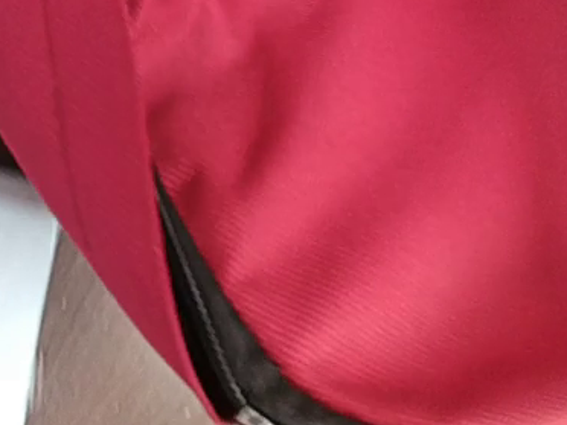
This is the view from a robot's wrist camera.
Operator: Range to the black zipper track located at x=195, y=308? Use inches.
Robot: 3.1
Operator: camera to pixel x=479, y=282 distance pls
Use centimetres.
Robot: 10.8
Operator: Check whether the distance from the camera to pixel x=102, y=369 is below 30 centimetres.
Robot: yes
